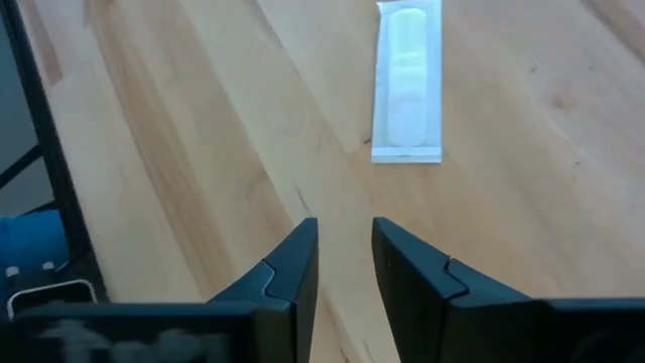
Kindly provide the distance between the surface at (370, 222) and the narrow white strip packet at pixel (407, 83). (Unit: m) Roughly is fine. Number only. 0.08
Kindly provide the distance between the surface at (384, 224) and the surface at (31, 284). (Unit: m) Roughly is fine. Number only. 0.21
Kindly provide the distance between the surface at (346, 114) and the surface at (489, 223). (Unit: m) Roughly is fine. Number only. 0.09
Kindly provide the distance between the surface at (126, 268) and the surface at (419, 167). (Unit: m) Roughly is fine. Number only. 0.20
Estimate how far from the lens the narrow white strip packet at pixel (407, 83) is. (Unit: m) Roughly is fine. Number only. 0.17
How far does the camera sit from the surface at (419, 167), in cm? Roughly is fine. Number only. 17
